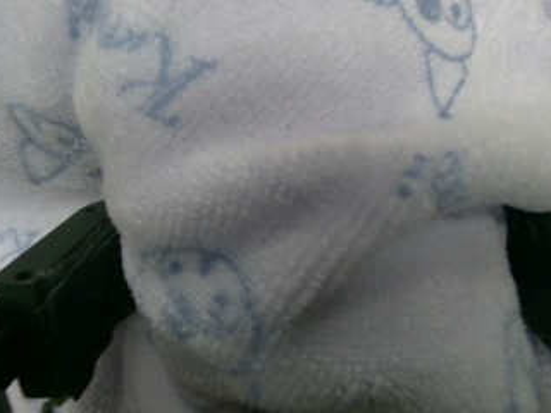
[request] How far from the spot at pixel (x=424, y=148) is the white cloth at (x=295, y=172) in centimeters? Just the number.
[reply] 2.1
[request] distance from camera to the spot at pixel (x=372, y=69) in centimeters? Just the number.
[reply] 6.2
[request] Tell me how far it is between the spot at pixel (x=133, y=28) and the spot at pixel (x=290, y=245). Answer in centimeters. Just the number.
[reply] 4.5
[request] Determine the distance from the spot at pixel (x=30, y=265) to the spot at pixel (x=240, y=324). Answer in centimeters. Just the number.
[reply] 3.9
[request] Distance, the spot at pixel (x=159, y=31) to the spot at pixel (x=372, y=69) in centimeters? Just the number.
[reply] 3.6
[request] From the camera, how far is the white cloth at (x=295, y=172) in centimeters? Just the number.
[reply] 5.8
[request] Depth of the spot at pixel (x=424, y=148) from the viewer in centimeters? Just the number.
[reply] 6.0
